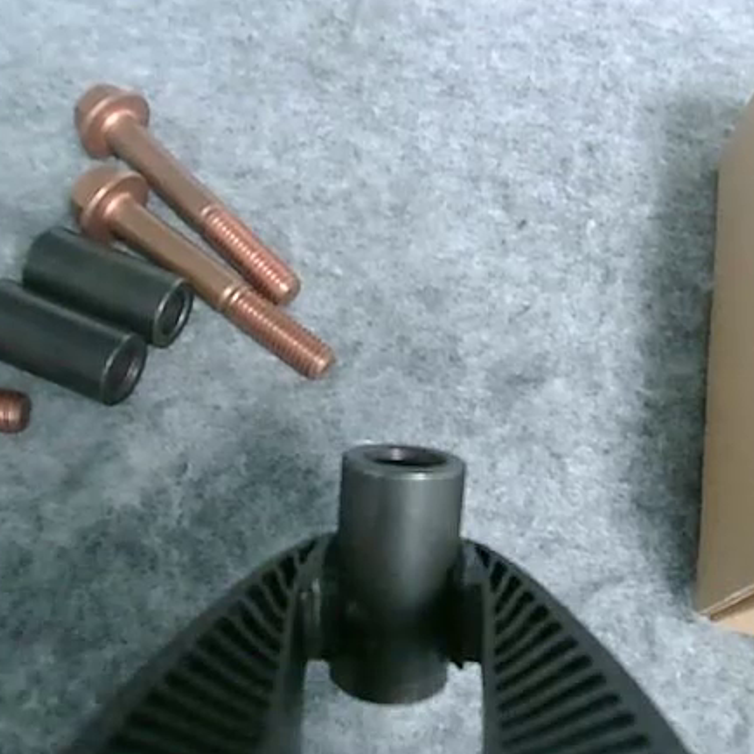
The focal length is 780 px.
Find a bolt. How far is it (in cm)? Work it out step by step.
Location: (112, 115)
Edge pixels: (84, 94), (289, 299)
Span in the image = √((289 - 84)² + (299 - 94)²) = 290 px
True span ≈ 7.3 cm
Distance from the camera = focal length · true span / span in the image = 780 · 7.3 / 290 = 19.6 cm
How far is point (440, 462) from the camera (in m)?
0.126
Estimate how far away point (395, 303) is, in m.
0.200
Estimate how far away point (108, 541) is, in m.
0.161
